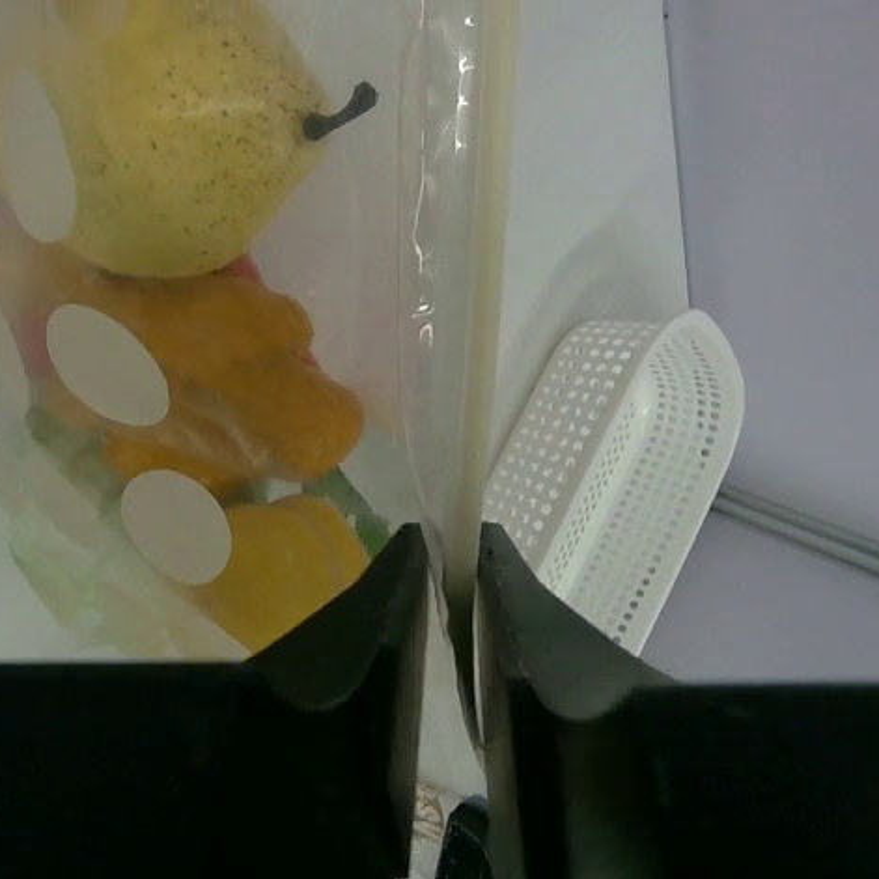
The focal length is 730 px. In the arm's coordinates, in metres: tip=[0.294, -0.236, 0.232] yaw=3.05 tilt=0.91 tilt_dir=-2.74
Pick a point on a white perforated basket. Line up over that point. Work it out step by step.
White perforated basket: pixel (560, 493)
Spot straight below the gripper: (307, 469)
Gap right in the image ≈ 0.253 m
Gap up in the image ≈ -0.159 m
Image right, in the arm's axes = (cos(yaw), sin(yaw)) = (cos(3.05), sin(3.05)) = (-0.996, 0.091)
Image up, in the arm's axes = (-sin(yaw), cos(yaw)) = (-0.091, -0.996)
Move = gap right × image right + gap up × image up = 0.253 × (-0.996, 0.091) + (-0.159) × (-0.091, -0.996) = (-0.238, 0.181) m
Goal = tip + move = (0.294, -0.236) + (-0.238, 0.181) = (0.056, -0.055) m
Length of the move = √((-0.238)² + 0.181²) = 0.299 m
Already lined up (within 0.02 m)? 0.299 ≥ 0.02, so no
